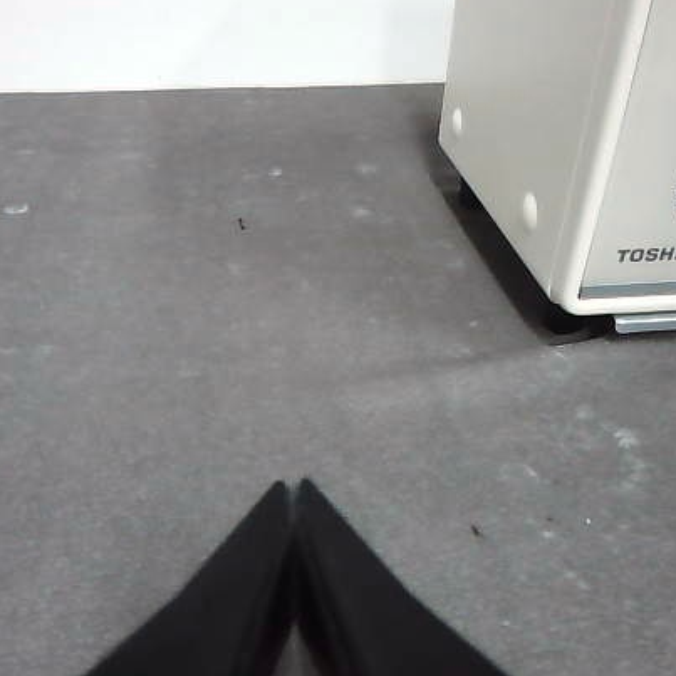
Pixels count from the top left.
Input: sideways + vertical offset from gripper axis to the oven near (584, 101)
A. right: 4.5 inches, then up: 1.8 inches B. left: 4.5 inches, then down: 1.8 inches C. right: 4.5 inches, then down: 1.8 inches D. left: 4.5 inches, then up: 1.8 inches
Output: A
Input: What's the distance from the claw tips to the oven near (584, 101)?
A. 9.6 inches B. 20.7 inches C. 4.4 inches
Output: A
